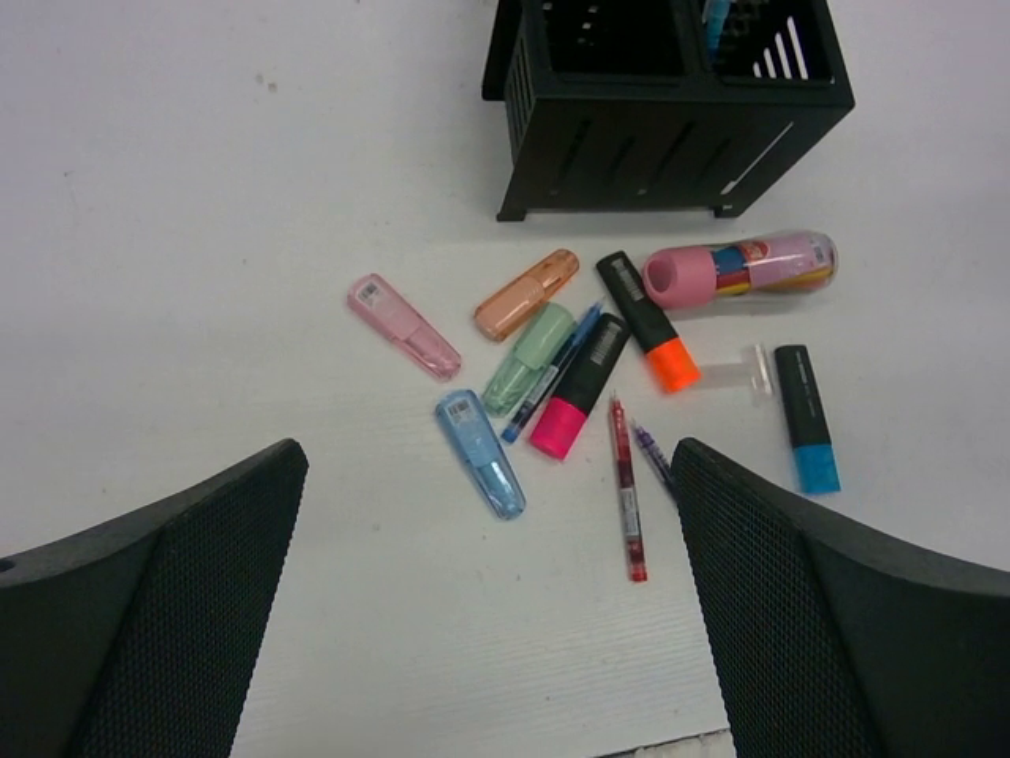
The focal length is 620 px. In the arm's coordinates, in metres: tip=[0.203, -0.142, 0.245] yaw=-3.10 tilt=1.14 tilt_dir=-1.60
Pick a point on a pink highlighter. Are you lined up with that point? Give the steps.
Pink highlighter: at (381, 307)
Spot straight below the gripper: (436, 537)
Offset right in the image ≈ -0.040 m
Offset up in the image ≈ 0.140 m
Image right, in the arm's axes = (cos(yaw), sin(yaw)) = (cos(-3.10), sin(-3.10)) = (-0.999, -0.042)
Image up, in the arm's axes = (-sin(yaw), cos(yaw)) = (0.042, -0.999)
Move = offset right * image right + offset up * image up = -0.040 * (-0.999, -0.042) + 0.140 * (0.042, -0.999) = (0.046, -0.138) m
Goal = tip + move = (0.203, -0.142) + (0.046, -0.138) = (0.249, -0.280) m
Distance to move = sqrt(0.046^2 + (-0.138)^2) = 0.145 m
Lined up (within 0.02 m)? 0.145 >= 0.02, so no
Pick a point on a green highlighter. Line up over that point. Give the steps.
Green highlighter: at (553, 324)
Spot straight below the gripper: (436, 537)
Offset right in the image ≈ 0.071 m
Offset up in the image ≈ 0.136 m
Image right, in the arm's axes = (cos(yaw), sin(yaw)) = (cos(-3.10), sin(-3.10)) = (-0.999, -0.042)
Image up, in the arm's axes = (-sin(yaw), cos(yaw)) = (0.042, -0.999)
Move = offset right * image right + offset up * image up = 0.071 * (-0.999, -0.042) + 0.136 * (0.042, -0.999) = (-0.065, -0.139) m
Goal = tip + move = (0.203, -0.142) + (-0.065, -0.139) = (0.138, -0.281) m
Distance to move = sqrt((-0.065)^2 + (-0.139)^2) = 0.153 m
Lined up before the move (within 0.02 m)? 0.153 >= 0.02, so no
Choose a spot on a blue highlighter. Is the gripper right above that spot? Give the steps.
Blue highlighter: at (461, 414)
Spot straight below the gripper: (436, 537)
Offset right in the image ≈ 0.012 m
Offset up in the image ≈ 0.074 m
Image right, in the arm's axes = (cos(yaw), sin(yaw)) = (cos(-3.10), sin(-3.10)) = (-0.999, -0.042)
Image up, in the arm's axes = (-sin(yaw), cos(yaw)) = (0.042, -0.999)
Move = offset right * image right + offset up * image up = 0.012 * (-0.999, -0.042) + 0.074 * (0.042, -0.999) = (-0.009, -0.074) m
Goal = tip + move = (0.203, -0.142) + (-0.009, -0.074) = (0.194, -0.216) m
Distance to move = sqrt((-0.009)^2 + (-0.074)^2) = 0.075 m
Lined up (within 0.02 m)? 0.075 >= 0.02, so no
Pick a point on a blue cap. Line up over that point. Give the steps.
Blue cap: at (815, 458)
Spot straight below the gripper: (436, 537)
Offset right in the image ≈ 0.252 m
Offset up in the image ≈ 0.053 m
Image right, in the arm's axes = (cos(yaw), sin(yaw)) = (cos(-3.10), sin(-3.10)) = (-0.999, -0.042)
Image up, in the arm's axes = (-sin(yaw), cos(yaw)) = (0.042, -0.999)
Move = offset right * image right + offset up * image up = 0.252 * (-0.999, -0.042) + 0.053 * (0.042, -0.999) = (-0.250, -0.064) m
Goal = tip + move = (0.203, -0.142) + (-0.250, -0.064) = (-0.047, -0.206) m
Distance to move = sqrt((-0.250)^2 + (-0.064)^2) = 0.258 m
Lined up before the move (within 0.02 m)? 0.258 >= 0.02, so no
